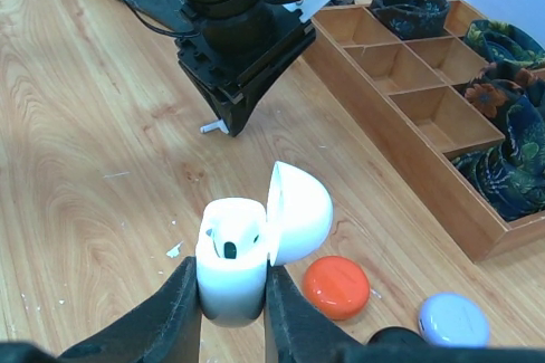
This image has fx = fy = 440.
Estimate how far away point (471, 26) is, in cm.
50.9
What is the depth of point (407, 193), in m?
0.413
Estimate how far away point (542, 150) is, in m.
0.354
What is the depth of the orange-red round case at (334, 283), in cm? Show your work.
True size: about 4.9 cm
Endpoints: (311, 263), (363, 309)
Size in pixels = sqrt((363 - 311)^2 + (309 - 263)^2) = 69 px
Depth = focal length * true size / size in pixels = 440 * 4.9 / 69 = 31.2 cm
